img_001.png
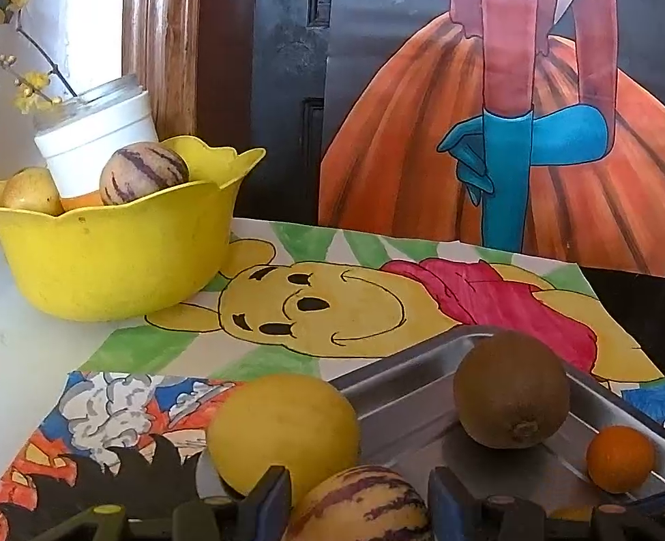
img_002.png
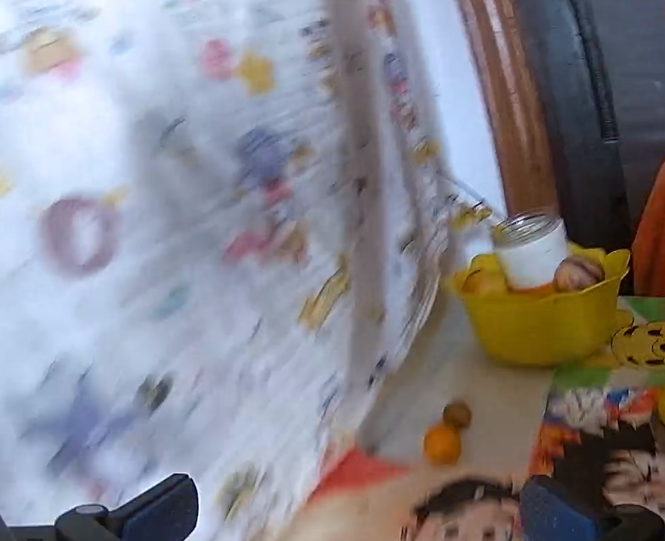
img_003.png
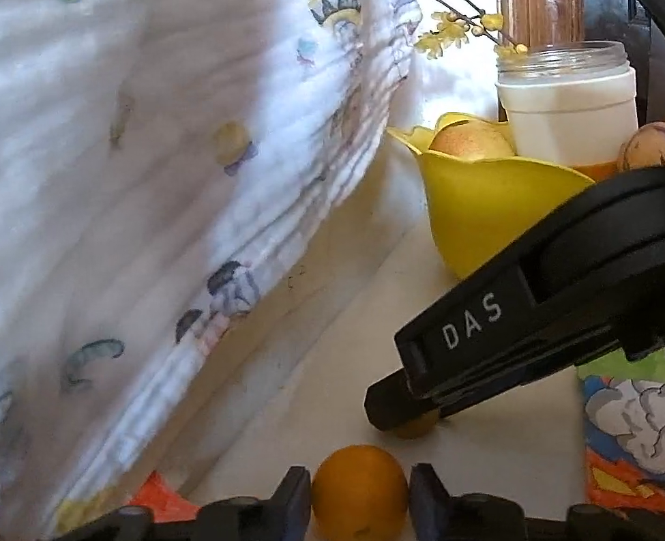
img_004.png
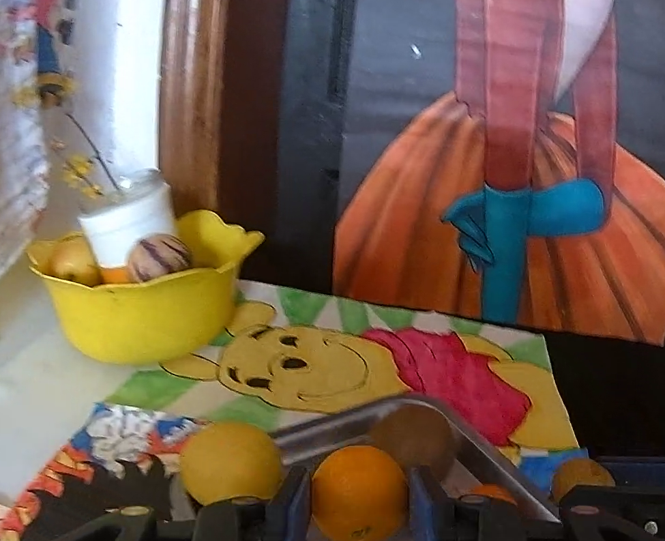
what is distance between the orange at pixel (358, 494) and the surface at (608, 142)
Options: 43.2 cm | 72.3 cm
72.3 cm
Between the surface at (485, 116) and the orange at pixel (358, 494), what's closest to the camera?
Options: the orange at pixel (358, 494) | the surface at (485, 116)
the orange at pixel (358, 494)
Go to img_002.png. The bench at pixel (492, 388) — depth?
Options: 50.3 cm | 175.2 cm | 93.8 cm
50.3 cm
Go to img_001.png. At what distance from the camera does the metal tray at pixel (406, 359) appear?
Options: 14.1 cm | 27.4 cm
27.4 cm
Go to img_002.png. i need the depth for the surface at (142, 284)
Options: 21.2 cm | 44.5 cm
21.2 cm
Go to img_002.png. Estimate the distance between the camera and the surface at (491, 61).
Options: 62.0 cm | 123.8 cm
62.0 cm
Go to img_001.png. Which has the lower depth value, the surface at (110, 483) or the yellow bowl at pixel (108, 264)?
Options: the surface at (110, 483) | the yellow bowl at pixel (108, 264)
the surface at (110, 483)
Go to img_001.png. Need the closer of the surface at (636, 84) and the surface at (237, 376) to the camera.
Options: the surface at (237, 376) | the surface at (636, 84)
the surface at (237, 376)
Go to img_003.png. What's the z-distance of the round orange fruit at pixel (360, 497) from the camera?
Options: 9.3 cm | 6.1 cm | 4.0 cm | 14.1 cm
14.1 cm
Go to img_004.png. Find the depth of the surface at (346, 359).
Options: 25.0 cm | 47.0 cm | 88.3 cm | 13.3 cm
47.0 cm
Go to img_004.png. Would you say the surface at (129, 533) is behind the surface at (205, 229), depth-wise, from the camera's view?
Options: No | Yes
No
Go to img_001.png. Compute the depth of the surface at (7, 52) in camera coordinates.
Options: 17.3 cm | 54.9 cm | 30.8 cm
30.8 cm
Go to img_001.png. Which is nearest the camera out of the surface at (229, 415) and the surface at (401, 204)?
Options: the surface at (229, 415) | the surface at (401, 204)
the surface at (229, 415)
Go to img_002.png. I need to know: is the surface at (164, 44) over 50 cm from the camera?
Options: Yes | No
No
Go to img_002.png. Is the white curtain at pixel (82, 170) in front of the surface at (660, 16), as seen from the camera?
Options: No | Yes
Yes
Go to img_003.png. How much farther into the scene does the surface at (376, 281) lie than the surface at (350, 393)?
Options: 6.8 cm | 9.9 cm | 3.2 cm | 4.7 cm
9.9 cm
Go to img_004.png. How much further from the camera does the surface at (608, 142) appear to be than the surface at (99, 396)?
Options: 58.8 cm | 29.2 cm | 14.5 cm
29.2 cm
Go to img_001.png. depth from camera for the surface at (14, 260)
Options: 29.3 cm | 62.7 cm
29.3 cm
